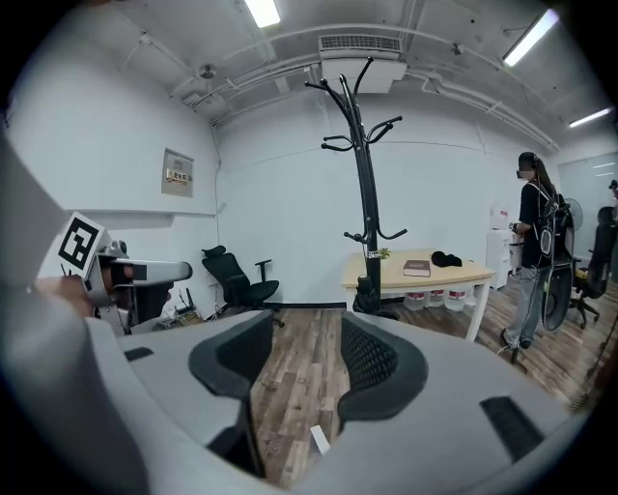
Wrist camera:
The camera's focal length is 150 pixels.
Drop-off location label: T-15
The spot at 260,298 or the spot at 323,301: which one is farther away from the camera? Answer in a sentence. Given the spot at 260,298 and the spot at 323,301, the farther one from the lens is the spot at 323,301.
How far is the spot at 366,295 from me, looking through this camera? Answer in a sentence. Looking through the camera, the spot at 366,295 is about 44 centimeters away.
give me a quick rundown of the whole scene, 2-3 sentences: Wide fisheye view of a white-walled room with a wood-look floor and exposed pipes on the ceiling. A black coat rack stands near a light wooden table, with a black office chair to its left and a person in a dark top standing on the right. The gripper's grey body and black jaws fill the bottom of the frame.
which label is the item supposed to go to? It should go to T-15.
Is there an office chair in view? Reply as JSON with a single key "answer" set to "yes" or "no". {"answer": "yes"}
How far is the spot at 277,160 from where the picture was taken? Answer in a sentence. The z-distance from the camera to the spot at 277,160 is 176 centimeters.
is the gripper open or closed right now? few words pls Open, jaws apart.
How far apart are the spot at 366,295 and the spot at 323,301 in real space, point to point? Answer in a sentence. The direct distance between the spot at 366,295 and the spot at 323,301 works out to 156 centimeters.
